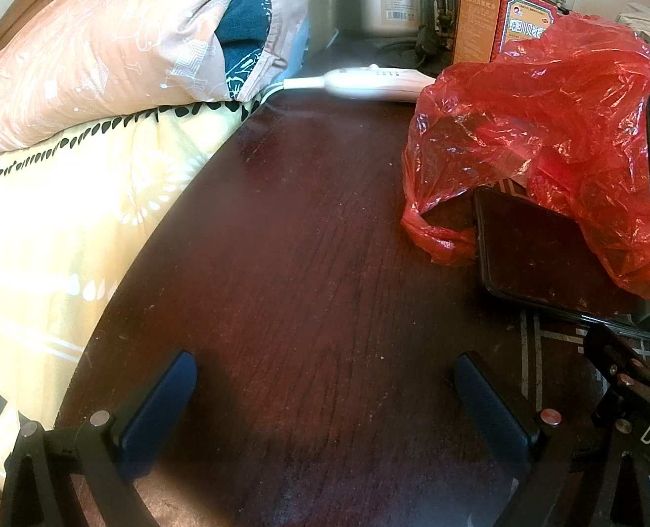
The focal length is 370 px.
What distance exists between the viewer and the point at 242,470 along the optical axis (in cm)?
8.8

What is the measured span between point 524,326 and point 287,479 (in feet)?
0.346

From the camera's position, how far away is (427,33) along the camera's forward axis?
1.138 ft

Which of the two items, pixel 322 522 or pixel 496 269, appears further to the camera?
pixel 496 269

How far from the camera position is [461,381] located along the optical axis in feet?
0.329

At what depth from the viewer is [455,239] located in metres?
0.153

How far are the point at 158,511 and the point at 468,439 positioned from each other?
9.3 centimetres

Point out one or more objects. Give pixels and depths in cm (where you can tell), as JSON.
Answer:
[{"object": "dark wooden table", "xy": [303, 258], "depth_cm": 14.0}, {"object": "phone", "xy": [541, 258], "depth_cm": 13.8}, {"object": "peach pillow", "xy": [81, 60], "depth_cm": 20.5}, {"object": "yellow quilt", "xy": [66, 233], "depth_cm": 21.1}, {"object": "red plastic bag", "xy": [561, 135]}]

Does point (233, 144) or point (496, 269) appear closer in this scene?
point (496, 269)

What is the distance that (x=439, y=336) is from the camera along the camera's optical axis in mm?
122

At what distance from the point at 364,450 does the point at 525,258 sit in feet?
0.335

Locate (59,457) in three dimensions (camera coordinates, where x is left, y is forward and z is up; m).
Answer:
(0.065, 0.062, -0.046)

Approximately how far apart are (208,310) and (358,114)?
174 mm

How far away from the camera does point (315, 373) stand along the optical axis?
0.109 metres

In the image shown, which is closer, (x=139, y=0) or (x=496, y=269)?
(x=496, y=269)

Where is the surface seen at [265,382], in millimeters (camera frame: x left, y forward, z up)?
(18, 107, -36)

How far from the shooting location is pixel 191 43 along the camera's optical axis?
0.196 metres

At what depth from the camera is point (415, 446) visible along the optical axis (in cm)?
9.3
